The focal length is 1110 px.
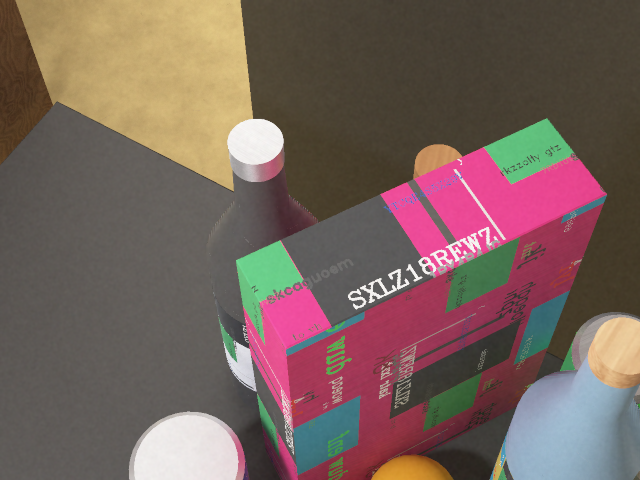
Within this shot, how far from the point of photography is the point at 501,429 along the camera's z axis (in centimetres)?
82.9

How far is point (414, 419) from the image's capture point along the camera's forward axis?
0.74 m

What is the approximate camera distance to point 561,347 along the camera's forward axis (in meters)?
1.47

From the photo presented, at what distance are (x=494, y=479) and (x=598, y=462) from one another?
12.4 centimetres

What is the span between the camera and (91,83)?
192.6 cm

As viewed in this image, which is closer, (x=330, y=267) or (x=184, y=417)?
(x=330, y=267)

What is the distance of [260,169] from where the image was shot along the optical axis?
1.947 ft

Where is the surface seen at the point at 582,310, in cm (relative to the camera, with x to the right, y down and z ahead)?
(32.4, 8.7, 137.4)

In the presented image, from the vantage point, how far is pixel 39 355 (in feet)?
2.84

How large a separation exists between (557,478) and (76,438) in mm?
381

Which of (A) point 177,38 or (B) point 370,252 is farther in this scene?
(A) point 177,38

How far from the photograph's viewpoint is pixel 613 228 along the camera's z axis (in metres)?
1.21

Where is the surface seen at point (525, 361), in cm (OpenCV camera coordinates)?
(14.0, 8.3, 75.8)

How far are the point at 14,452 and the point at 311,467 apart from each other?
247 millimetres

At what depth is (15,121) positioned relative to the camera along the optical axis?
0.99 metres

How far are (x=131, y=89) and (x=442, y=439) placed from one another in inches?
49.22

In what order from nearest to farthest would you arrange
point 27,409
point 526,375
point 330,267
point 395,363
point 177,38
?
point 330,267, point 395,363, point 526,375, point 27,409, point 177,38
